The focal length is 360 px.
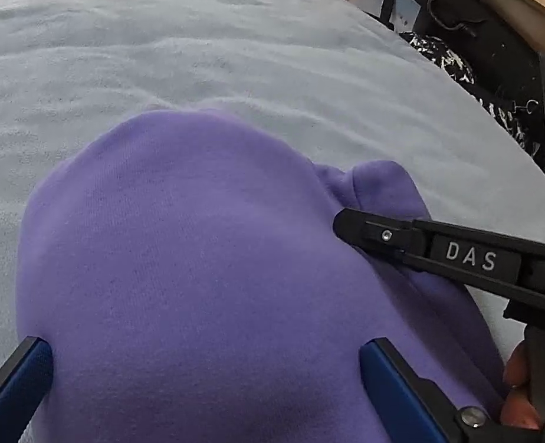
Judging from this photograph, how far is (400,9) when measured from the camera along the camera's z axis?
1.120m

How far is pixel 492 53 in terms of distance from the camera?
2.964ft

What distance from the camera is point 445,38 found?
1008 mm

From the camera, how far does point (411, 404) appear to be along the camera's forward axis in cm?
8.3
